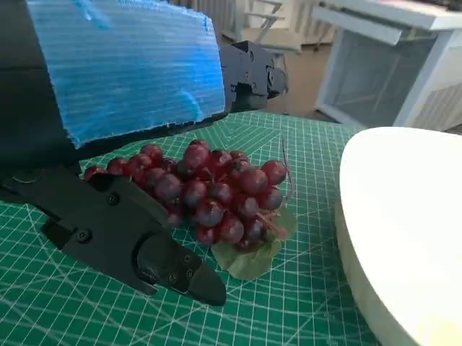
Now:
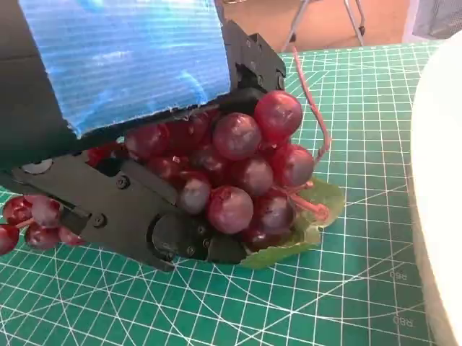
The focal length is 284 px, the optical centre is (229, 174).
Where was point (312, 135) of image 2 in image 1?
hidden
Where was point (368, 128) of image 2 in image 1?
[299, 171]
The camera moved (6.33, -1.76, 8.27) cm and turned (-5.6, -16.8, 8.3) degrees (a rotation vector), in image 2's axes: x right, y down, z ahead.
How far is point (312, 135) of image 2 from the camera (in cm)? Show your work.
Match in image 1: hidden, so can't triangulate
Depth ≈ 18.4 cm
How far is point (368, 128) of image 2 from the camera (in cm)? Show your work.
Match in image 1: (299, 171)
Lens distortion: small
Without the rotation = (299, 171) rotated by (5.6, 16.8, -8.3) degrees = (394, 123)
Parallax in x = 394 − 368 = 26 px
Pixels from centre = 394 − 229 = 165 px
Depth = (focal length × move right − pixels from centre × move ahead) / parallax = (284 × 6.33 − 165 × 8.27) / 26 = (1797.72 − 1364.55) / 26 = 433.17 / 26 = 16.7 cm
